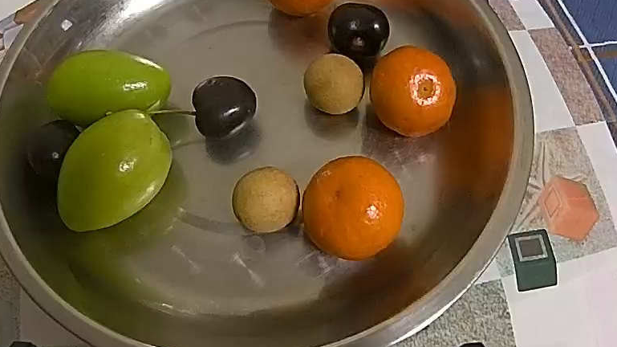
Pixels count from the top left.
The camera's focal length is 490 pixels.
If the metal bowl near column 172, row 289 were nudged toward the picture's centre line, which way would it travel, right or left?
Answer: right
Could a hand that only just wraps around the mandarin near column 351, row 210 manage to wrap around the metal bowl near column 172, row 289?
Answer: no
If a short strip of tape had to go all the way around its width, which is it more likely to reach around, the metal bowl near column 172, row 289 or the mandarin near column 351, row 210?
Answer: the mandarin
